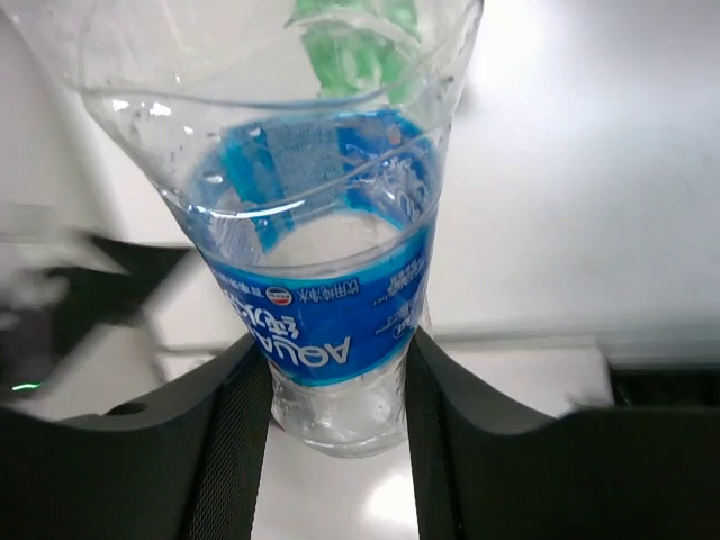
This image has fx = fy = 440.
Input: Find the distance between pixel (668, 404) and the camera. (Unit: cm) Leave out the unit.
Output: 39.0
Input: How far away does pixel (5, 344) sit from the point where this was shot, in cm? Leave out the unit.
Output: 36.8
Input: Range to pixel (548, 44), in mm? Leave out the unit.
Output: 368
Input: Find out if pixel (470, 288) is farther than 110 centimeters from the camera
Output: No.
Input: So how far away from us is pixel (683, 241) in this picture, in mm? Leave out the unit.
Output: 353
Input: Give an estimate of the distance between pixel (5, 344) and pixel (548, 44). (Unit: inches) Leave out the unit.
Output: 20.7
